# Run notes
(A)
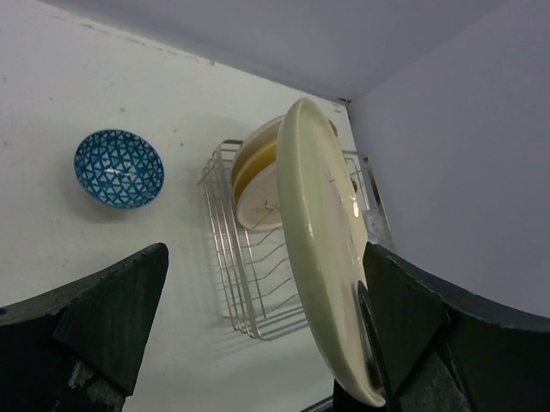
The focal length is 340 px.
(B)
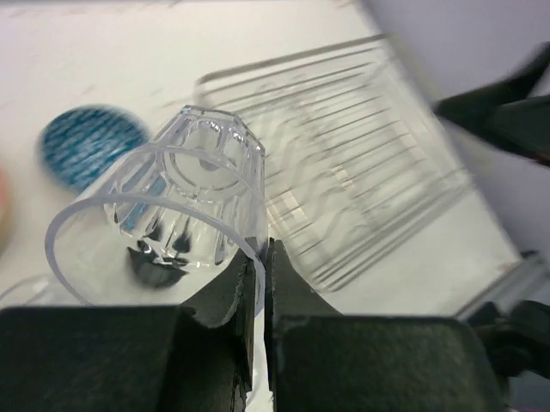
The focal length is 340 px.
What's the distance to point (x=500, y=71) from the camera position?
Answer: 646 millimeters.
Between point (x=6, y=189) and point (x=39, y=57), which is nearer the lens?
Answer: Point (x=6, y=189).
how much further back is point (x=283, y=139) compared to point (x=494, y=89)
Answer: 268 millimeters.
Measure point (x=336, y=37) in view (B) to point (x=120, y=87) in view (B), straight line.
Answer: 459 millimeters.
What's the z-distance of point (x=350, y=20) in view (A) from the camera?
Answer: 698 millimeters.
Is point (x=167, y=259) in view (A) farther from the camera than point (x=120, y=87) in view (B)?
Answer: No.
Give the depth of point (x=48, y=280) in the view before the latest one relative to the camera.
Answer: 415 millimeters.
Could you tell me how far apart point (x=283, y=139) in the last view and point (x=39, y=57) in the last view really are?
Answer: 369 millimeters.
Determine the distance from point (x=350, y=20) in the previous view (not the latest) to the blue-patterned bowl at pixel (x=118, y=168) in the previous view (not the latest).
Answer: 550 millimeters.
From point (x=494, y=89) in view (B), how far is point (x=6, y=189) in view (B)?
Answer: 523 millimeters.
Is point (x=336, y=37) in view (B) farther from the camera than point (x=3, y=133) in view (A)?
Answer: Yes.
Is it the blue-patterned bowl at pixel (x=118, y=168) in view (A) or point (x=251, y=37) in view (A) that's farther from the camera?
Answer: Point (x=251, y=37) in view (A).
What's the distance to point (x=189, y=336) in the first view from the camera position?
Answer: 506 millimeters.
